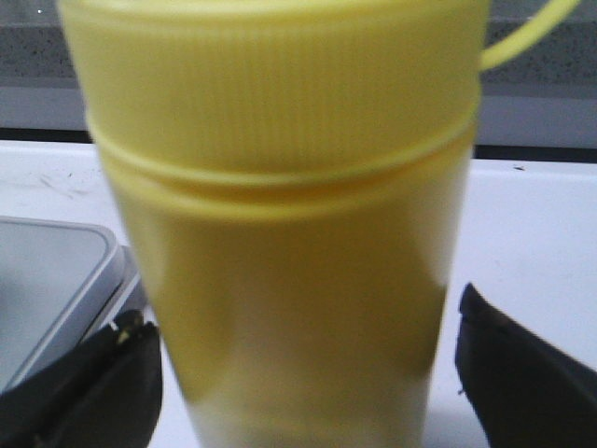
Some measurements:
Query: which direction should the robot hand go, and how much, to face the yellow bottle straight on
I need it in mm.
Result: That's 4 millimetres to the left and 57 millimetres up.
